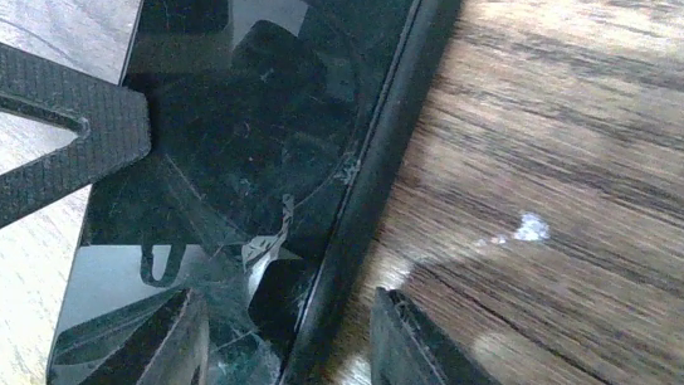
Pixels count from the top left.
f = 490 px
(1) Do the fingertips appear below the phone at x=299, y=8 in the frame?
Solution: Yes.
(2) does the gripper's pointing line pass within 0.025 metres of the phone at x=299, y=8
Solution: no
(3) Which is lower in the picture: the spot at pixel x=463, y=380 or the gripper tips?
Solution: The spot at pixel x=463, y=380.
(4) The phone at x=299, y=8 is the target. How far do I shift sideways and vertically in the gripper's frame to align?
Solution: 2 millimetres right; 54 millimetres up.
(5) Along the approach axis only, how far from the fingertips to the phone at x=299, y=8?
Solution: Approx. 29 millimetres.
